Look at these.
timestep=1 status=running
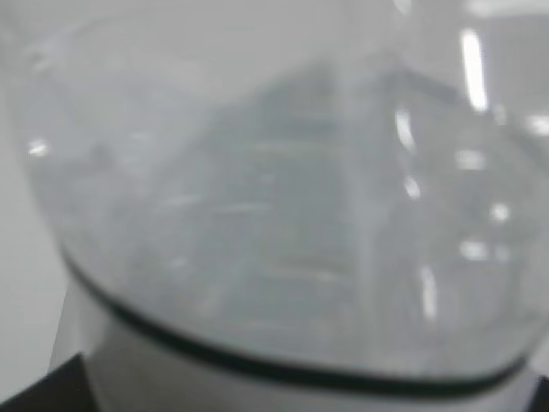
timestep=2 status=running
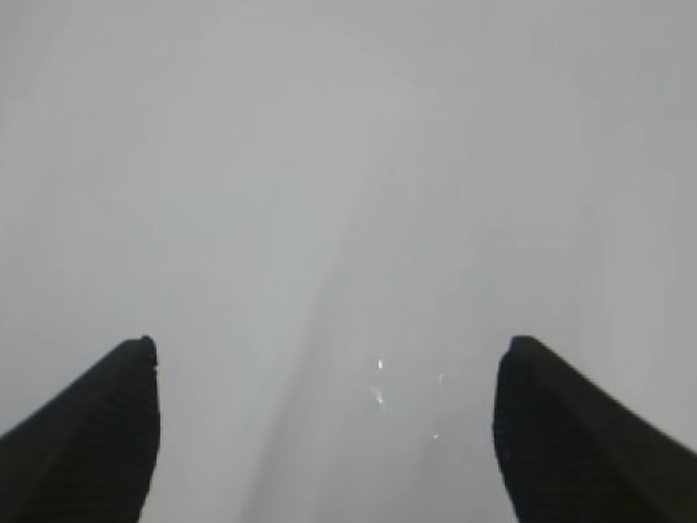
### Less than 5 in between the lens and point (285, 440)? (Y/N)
N

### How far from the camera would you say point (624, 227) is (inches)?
It's 14.5 in away.

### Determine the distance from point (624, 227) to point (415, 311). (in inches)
Roughly 5.1 in in a straight line.

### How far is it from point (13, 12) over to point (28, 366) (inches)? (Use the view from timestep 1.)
Estimated: 10.7 in.

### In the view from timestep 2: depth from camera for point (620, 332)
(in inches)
I'd estimate 13.5 in.

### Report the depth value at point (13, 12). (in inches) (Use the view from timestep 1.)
15.1 in from the camera.

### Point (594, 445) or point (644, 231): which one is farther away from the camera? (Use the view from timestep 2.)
Point (644, 231), by depth.

